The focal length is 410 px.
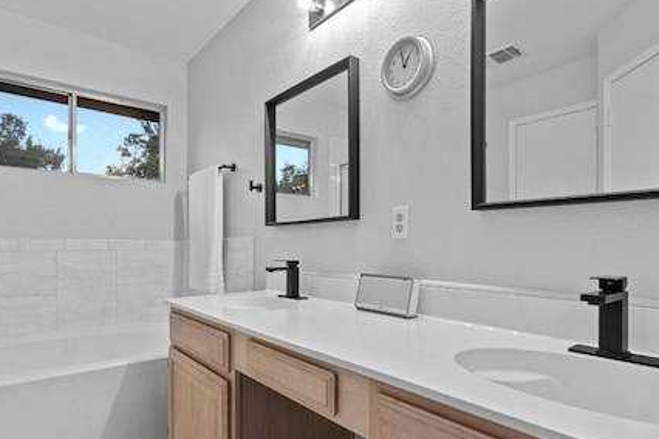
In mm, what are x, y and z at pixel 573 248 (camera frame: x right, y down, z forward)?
(598, 75, 1019)

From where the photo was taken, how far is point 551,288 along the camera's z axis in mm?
1047

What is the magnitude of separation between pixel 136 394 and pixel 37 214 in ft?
4.48

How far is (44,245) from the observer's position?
246 cm

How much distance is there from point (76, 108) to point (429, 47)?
2458 mm

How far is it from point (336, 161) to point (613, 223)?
100 cm

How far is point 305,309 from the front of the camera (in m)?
1.50

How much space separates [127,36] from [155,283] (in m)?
1.69

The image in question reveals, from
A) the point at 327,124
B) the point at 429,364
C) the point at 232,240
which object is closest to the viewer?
the point at 429,364

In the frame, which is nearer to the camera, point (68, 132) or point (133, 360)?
point (133, 360)

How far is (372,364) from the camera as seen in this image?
0.79 m

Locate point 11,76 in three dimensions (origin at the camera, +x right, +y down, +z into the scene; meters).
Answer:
(-1.95, -0.87, 2.49)

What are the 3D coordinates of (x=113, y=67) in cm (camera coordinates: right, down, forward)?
(-149, -104, 282)

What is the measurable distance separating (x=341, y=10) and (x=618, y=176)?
4.18 feet

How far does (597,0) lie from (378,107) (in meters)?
0.71

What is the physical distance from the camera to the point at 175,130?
308cm

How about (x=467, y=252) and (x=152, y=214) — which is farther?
(x=152, y=214)

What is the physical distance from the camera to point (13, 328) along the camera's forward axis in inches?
90.6

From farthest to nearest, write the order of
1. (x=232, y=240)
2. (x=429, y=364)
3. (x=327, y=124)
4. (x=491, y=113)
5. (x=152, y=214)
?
(x=152, y=214) → (x=232, y=240) → (x=327, y=124) → (x=491, y=113) → (x=429, y=364)

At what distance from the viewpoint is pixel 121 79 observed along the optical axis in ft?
9.35

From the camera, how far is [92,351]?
2.47 m

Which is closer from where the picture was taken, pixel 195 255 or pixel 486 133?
pixel 486 133

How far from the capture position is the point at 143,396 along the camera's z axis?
1.93 m
